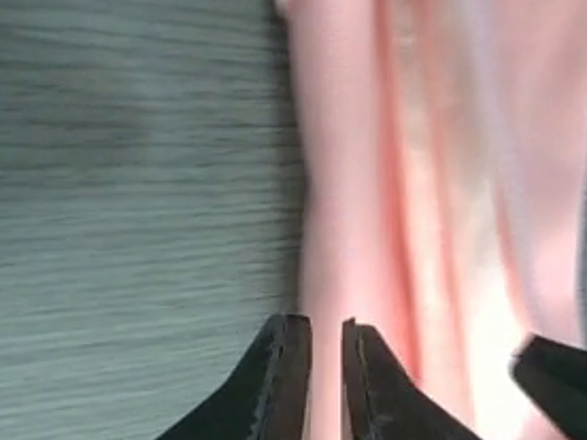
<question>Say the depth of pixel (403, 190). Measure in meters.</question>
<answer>0.187</answer>
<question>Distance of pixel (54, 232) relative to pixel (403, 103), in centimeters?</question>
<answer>7.7</answer>
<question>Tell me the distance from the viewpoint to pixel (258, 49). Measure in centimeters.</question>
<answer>17.3</answer>
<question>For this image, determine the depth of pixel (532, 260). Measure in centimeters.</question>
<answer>21.7</answer>
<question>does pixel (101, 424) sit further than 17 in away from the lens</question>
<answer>no</answer>
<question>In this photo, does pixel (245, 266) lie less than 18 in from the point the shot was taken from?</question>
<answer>yes</answer>
